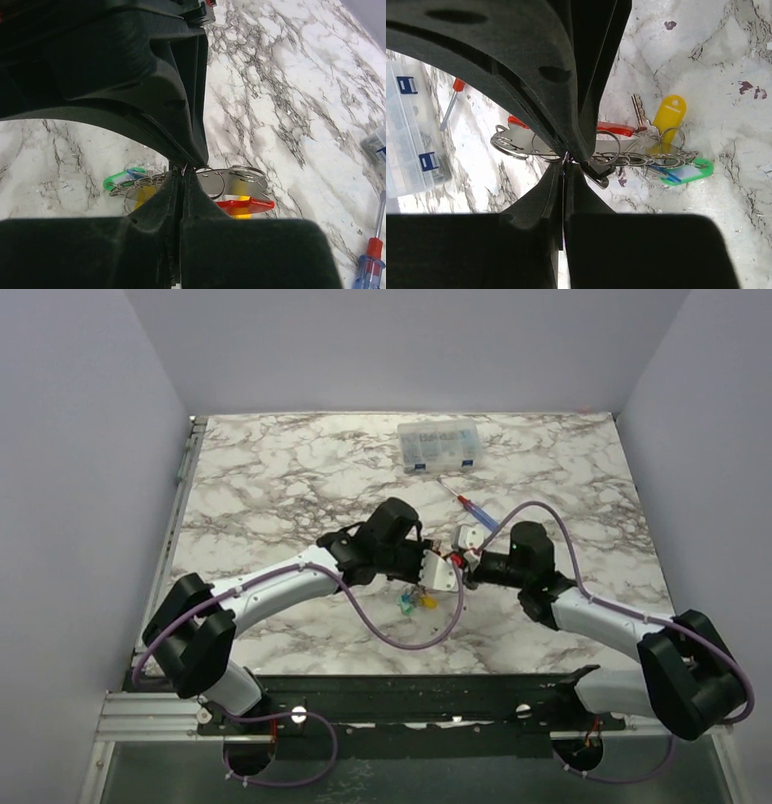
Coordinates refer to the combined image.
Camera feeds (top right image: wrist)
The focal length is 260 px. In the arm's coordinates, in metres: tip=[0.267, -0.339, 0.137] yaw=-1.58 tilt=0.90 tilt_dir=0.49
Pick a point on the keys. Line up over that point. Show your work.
Keys: pixel (670, 113)
Going straight down, the gripper lands at: (590, 158)
Gap right in the image ≈ 0.035 m
Gap up in the image ≈ 0.028 m
Image right, in the arm's axes = (cos(yaw), sin(yaw)) = (cos(-1.58), sin(-1.58)) = (-0.009, -1.000)
Image up, in the arm's axes = (-sin(yaw), cos(yaw)) = (1.000, -0.009)
Move = gap right * image right + gap up * image up = 0.035 * (-0.009, -1.000) + 0.028 * (1.000, -0.009) = (0.028, -0.035) m
New position = tip + move = (0.267, -0.339) + (0.028, -0.035) = (0.295, -0.374) m
Length of the move = sqrt(0.028^2 + (-0.035)^2) = 0.045 m
Lined up already (within 0.02 m)? 0.045 >= 0.02, so no
